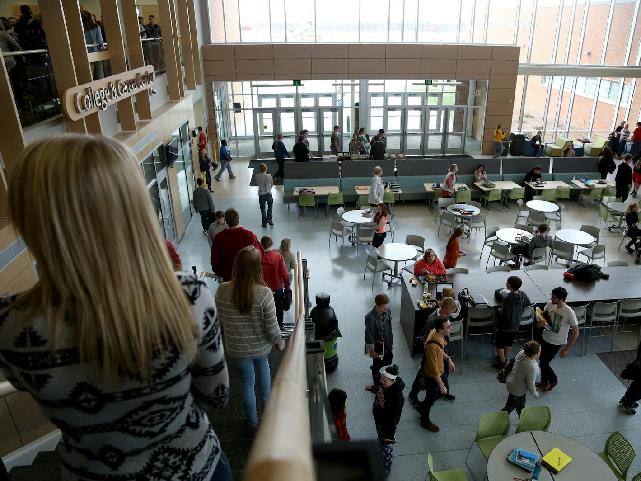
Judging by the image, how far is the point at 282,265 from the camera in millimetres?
5761

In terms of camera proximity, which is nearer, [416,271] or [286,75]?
[416,271]

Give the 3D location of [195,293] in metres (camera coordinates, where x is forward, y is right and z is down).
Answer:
(1.07, -0.31, 0.13)

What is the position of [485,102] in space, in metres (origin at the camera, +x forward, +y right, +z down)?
(18.99, 7.12, -5.95)

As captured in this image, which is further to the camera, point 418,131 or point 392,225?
point 418,131

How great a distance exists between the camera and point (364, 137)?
17.2 metres

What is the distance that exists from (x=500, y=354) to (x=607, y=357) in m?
1.93

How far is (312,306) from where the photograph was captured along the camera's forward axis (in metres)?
8.22

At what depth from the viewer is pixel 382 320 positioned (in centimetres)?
632

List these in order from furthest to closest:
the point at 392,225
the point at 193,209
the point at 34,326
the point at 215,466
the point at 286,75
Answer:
1. the point at 286,75
2. the point at 193,209
3. the point at 392,225
4. the point at 215,466
5. the point at 34,326

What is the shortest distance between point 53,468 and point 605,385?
286 inches

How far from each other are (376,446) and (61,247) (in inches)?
28.5

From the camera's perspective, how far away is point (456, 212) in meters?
11.4

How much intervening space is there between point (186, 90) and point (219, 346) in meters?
15.8

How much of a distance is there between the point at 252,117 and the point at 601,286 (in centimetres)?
1545

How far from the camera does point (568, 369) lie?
712 cm

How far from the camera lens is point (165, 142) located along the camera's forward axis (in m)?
10.6

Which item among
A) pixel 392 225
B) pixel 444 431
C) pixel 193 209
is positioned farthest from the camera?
pixel 193 209

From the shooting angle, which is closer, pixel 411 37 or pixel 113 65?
pixel 113 65

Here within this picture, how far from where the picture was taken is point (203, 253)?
1083cm

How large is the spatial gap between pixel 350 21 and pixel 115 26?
40.8ft

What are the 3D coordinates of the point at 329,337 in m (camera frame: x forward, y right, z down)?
(6.52, 0.13, 1.43)

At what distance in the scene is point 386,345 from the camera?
21.3 feet
